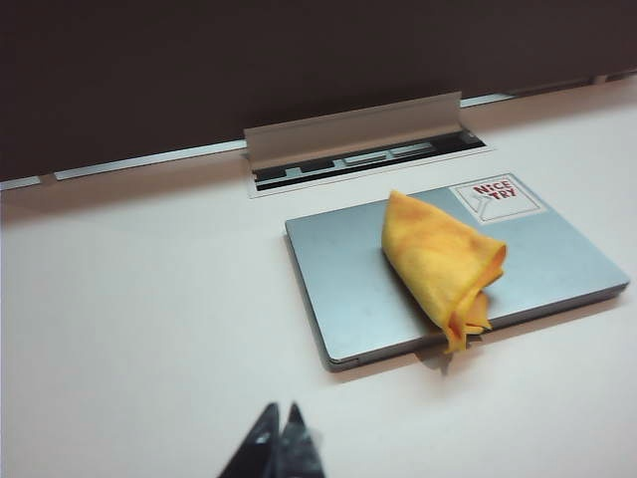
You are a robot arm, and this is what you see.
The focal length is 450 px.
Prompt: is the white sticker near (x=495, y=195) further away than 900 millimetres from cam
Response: No.

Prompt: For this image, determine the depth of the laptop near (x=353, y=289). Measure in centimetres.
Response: 47.6 centimetres.

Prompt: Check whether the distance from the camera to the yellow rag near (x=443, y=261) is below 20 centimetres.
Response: No.

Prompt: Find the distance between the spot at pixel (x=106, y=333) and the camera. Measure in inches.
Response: 18.9 inches.

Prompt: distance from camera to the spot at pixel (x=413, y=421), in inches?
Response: 15.1 inches.

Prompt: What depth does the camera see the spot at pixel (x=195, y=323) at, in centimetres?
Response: 48.2 centimetres.

